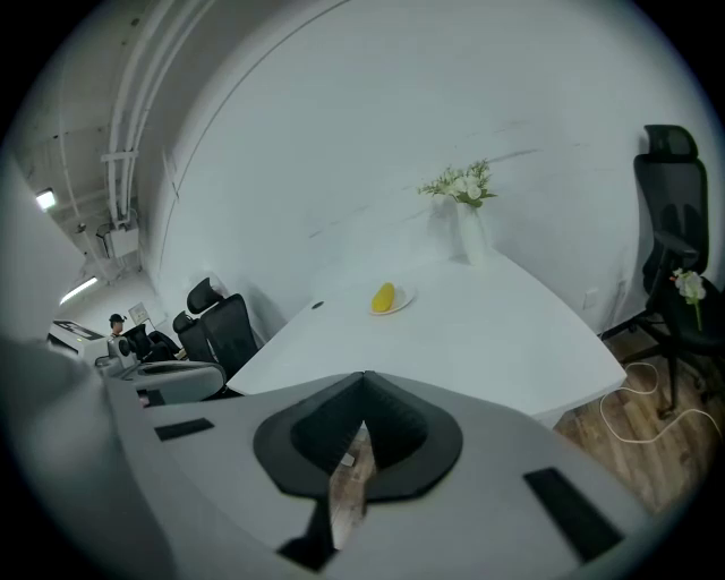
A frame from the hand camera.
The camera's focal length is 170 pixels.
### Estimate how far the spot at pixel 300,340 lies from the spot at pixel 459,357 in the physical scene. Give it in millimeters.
approx. 501 millimeters

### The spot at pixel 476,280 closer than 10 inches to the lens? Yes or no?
no

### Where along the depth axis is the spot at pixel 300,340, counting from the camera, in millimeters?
approx. 572 millimeters

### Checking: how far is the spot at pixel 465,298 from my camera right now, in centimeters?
approx. 39.4 centimeters

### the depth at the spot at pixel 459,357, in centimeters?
approx. 26.0 centimeters

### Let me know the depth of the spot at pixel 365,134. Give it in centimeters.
approx. 55.0 centimeters

